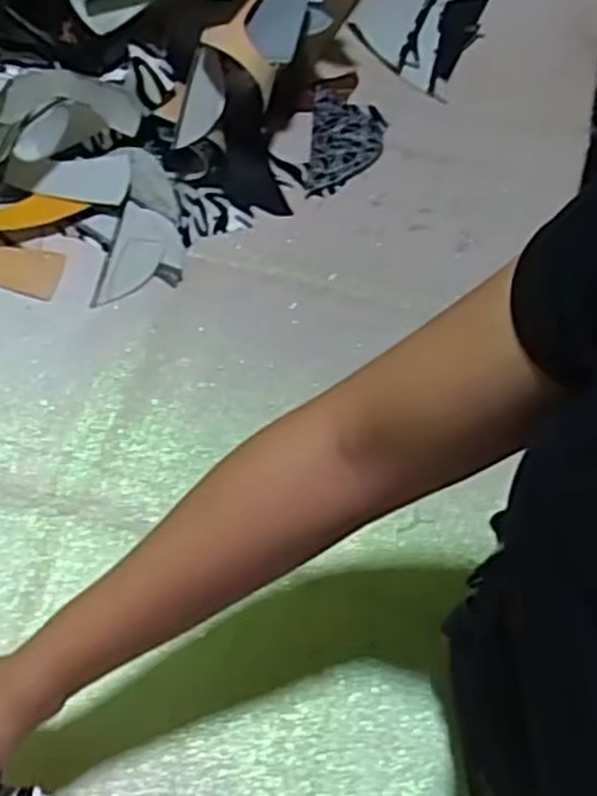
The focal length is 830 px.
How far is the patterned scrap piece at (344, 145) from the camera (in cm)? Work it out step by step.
Edges: (327, 93), (327, 195)
Actual span ≈ 9.9 cm
Span in pixels = 195 - 93 = 102 px
Depth = focal length · actual span / span in pixels = 830 · 9.9 / 102 = 80.6 cm
